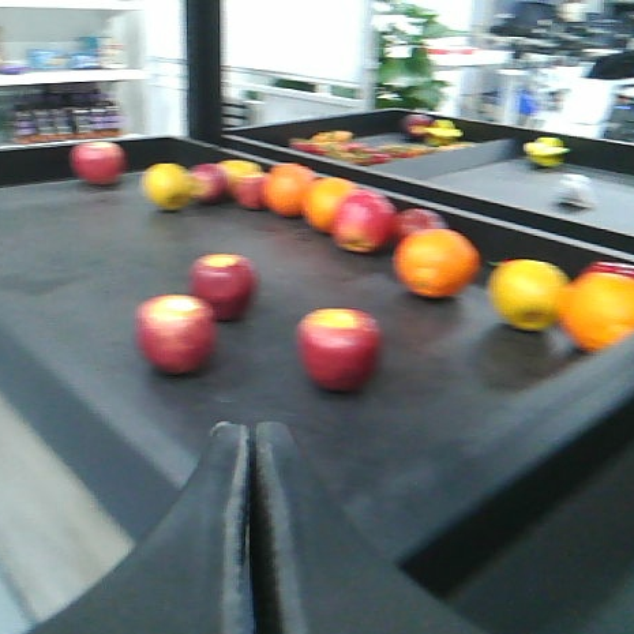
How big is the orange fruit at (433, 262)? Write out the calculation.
Physical size ≈ 10.9 cm
Endpoints: (393, 262), (479, 262)
Size in pixels = 479 − 393 = 86 px
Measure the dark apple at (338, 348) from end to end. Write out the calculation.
Physical size ≈ 8.1 cm
Endpoints: (338, 308), (338, 390)
Size in pixels = 390 − 308 = 82 px
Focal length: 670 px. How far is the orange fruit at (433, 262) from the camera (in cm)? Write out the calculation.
Distance = focal length × physical size / size in pixels = 670 × 10.9 / 86 = 84.9 cm
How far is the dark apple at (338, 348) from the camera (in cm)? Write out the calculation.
Distance = focal length × physical size / size in pixels = 670 × 8.1 / 82 = 66.2 cm
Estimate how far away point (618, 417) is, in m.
0.541
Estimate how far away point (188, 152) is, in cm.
154.9
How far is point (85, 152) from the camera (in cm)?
135.8
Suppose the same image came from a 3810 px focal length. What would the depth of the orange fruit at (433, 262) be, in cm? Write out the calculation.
Distance = focal length × physical size / size in pixels = 3810 × 10.9 / 86 = 482.9 cm
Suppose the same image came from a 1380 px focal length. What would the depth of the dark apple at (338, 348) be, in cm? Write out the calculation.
Distance = focal length × physical size / size in pixels = 1380 × 8.1 / 82 = 136.3 cm
